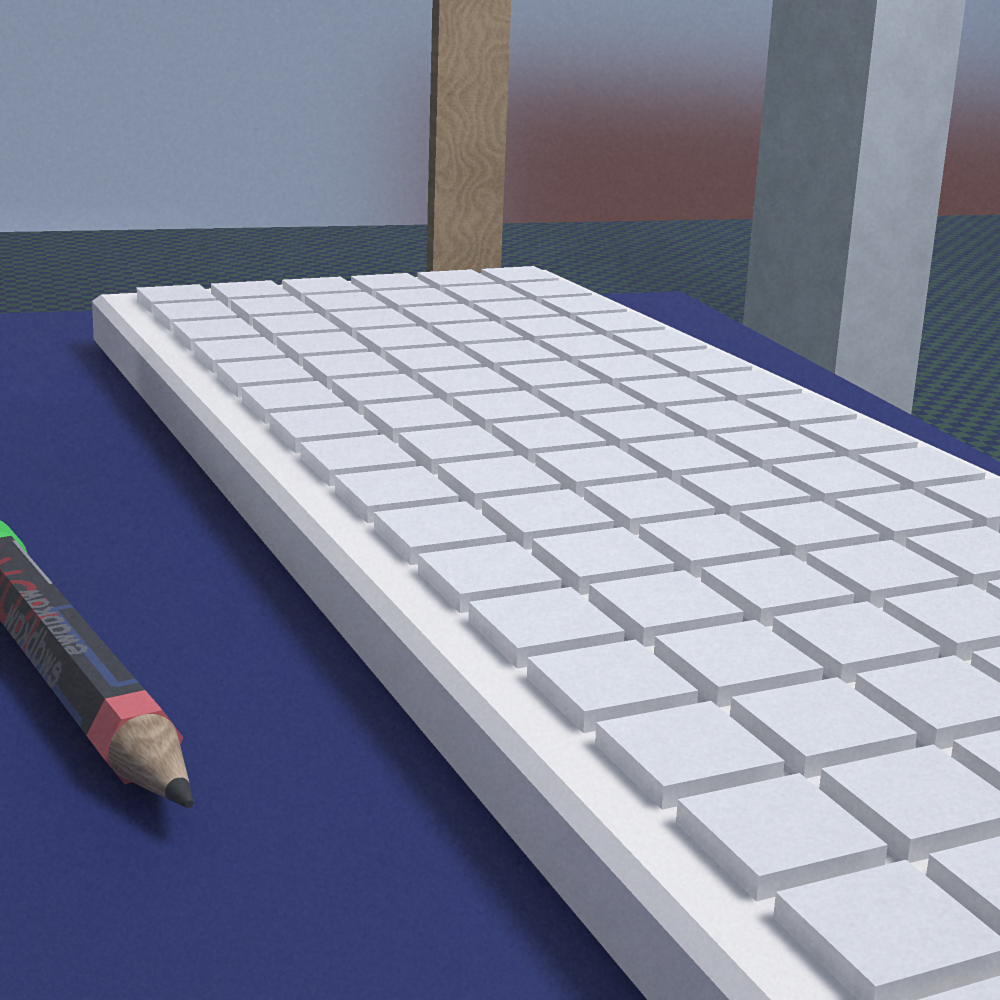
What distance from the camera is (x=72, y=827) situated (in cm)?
19.5

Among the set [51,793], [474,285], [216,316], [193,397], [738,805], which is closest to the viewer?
[738,805]

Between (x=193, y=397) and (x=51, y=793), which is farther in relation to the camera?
(x=193, y=397)

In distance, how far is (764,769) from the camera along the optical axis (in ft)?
0.60

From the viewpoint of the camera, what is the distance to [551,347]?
36.1cm

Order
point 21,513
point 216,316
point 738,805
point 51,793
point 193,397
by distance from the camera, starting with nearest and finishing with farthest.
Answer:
point 738,805, point 51,793, point 21,513, point 193,397, point 216,316

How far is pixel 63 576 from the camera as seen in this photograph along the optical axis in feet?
0.88

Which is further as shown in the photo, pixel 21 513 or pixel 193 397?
pixel 193 397

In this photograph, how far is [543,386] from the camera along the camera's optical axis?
32.9 cm

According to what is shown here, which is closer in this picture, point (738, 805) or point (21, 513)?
point (738, 805)

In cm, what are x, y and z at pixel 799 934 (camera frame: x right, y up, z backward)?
(2.9, -4.2, -15.4)

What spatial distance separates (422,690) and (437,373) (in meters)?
0.13

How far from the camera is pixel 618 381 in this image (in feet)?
1.10

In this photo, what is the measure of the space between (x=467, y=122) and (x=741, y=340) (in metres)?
1.50

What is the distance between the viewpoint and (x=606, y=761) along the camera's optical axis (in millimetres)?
187

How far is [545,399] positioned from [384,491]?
6.9cm

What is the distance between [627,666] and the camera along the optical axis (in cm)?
20.4

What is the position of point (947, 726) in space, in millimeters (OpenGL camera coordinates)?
(54, -27, -192)

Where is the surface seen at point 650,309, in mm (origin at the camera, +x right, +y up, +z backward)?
(45, 57, -475)

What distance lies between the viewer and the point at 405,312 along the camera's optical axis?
0.39 metres

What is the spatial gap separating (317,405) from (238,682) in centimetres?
8.9

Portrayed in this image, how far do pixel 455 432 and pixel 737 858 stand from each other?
145 mm

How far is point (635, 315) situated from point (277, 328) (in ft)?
0.29
